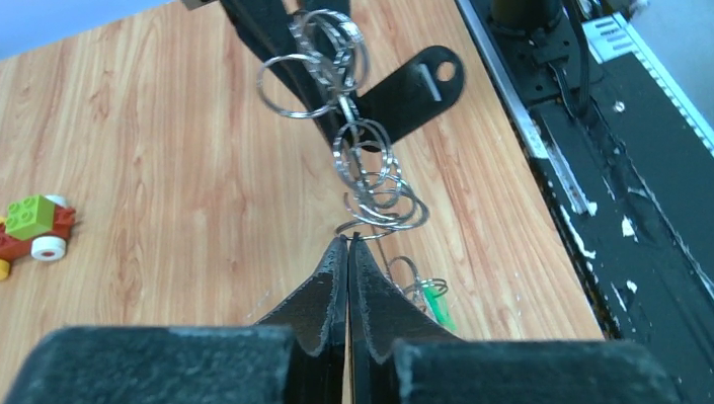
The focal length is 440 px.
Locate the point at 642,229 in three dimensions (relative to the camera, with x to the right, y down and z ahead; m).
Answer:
(0.207, 0.020, 0.316)

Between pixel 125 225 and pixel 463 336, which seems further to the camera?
pixel 125 225

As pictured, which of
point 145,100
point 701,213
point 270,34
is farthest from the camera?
point 145,100

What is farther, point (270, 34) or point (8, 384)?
point (8, 384)

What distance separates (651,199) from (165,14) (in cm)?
59.3

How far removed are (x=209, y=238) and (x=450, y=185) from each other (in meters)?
0.220

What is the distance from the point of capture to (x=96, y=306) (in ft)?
1.287

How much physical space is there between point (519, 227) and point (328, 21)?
24.5 cm

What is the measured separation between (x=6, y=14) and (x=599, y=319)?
840 millimetres

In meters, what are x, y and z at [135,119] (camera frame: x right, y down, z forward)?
(-0.253, -0.094, 0.494)

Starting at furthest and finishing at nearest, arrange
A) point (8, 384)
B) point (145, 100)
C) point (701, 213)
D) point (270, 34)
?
point (145, 100), point (8, 384), point (701, 213), point (270, 34)

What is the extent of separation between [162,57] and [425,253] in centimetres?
41.4

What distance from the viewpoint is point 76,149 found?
49.5 cm

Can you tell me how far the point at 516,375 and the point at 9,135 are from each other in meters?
0.680

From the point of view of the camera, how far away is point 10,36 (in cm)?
66.0

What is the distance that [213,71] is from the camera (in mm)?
502

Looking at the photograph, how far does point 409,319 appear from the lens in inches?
3.29

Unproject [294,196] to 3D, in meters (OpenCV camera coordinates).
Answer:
(-0.057, -0.005, 0.397)

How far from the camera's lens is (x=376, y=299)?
0.310 ft

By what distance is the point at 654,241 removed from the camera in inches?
12.21

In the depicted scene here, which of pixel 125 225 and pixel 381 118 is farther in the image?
pixel 125 225

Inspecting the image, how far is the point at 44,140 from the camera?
51.6cm

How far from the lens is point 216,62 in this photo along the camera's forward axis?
20.01 inches
